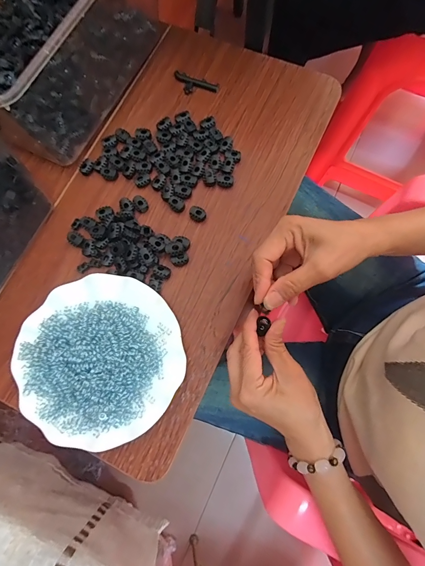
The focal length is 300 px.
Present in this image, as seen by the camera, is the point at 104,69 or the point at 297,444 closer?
the point at 297,444

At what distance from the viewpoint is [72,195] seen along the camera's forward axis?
1.332 feet

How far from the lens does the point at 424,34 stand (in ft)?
1.62

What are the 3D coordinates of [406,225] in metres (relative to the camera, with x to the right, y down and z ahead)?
(0.191, -0.057, 0.294)

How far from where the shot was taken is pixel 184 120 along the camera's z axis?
41.6 centimetres

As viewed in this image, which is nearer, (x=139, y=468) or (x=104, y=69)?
(x=139, y=468)

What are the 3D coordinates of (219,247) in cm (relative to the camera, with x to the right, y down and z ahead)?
(0.9, -4.6, 38.5)

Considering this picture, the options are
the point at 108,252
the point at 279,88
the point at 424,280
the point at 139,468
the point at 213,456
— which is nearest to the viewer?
the point at 139,468

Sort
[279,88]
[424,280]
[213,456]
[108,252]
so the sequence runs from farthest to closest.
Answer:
[213,456] > [424,280] > [279,88] > [108,252]

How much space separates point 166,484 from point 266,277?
0.77 m

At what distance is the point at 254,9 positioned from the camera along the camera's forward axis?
40.2 cm

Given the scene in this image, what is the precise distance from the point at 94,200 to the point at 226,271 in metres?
0.20

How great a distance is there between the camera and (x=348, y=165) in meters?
0.81

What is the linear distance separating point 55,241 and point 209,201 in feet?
0.68

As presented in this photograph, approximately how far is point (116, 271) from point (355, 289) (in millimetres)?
364

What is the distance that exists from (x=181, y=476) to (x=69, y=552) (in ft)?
1.79

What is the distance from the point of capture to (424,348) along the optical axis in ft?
0.83

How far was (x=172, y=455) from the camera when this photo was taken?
327mm

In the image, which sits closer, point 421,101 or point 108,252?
point 108,252

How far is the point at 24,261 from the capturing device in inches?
15.25

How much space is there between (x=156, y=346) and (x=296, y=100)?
0.38 m

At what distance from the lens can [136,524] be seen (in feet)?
1.43

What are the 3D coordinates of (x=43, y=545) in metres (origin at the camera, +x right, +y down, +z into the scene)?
(-0.189, 0.294, 0.336)
